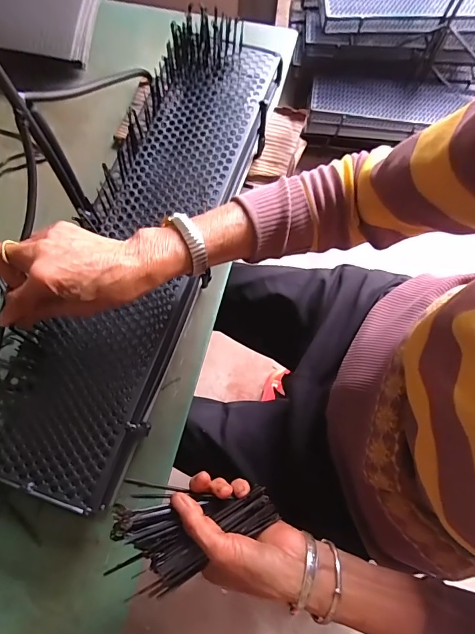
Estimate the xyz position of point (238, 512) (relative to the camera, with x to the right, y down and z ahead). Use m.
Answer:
(0.000, 0.175, 0.317)

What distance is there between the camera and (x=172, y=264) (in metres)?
0.340

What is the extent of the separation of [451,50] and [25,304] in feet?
4.565

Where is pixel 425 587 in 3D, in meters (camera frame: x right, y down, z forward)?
(0.151, 0.221, 0.291)

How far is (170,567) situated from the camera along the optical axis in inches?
11.40

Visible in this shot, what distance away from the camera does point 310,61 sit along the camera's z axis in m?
1.269

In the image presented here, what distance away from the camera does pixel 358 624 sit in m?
0.272

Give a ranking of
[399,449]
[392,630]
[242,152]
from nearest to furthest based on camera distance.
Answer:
1. [392,630]
2. [399,449]
3. [242,152]

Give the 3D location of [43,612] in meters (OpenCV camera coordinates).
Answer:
(-0.210, 0.320, 0.359)

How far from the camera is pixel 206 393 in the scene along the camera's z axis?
1.048 metres

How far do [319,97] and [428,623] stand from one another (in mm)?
1249

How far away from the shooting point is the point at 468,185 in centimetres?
28.9

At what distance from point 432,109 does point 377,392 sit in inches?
45.43

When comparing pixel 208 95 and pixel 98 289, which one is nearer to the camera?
pixel 98 289

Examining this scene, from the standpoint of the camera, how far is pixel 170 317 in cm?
40.6

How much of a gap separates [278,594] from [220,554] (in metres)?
0.053

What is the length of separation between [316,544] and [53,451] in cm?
26.1

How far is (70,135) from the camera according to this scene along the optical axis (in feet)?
1.965

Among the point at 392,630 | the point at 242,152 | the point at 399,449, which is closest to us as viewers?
the point at 392,630

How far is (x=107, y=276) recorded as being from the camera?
318 millimetres

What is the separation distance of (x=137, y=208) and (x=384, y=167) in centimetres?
27.0

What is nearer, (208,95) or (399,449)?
(399,449)

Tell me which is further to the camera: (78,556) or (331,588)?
(78,556)
